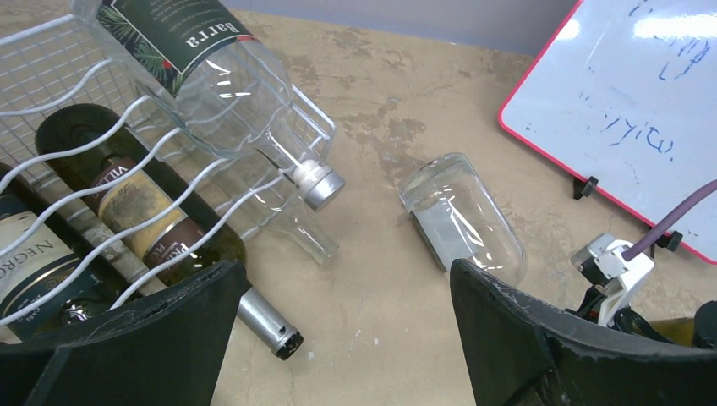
the wine bottle seen at (133, 202) vs the wine rack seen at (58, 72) nearest fingers:
wine bottle
the dark label seen at (170, 31) left/right of gripper:
left
the dark label seen at (170, 31) forward offset from fingertips along the approach axis (inches):
6.5
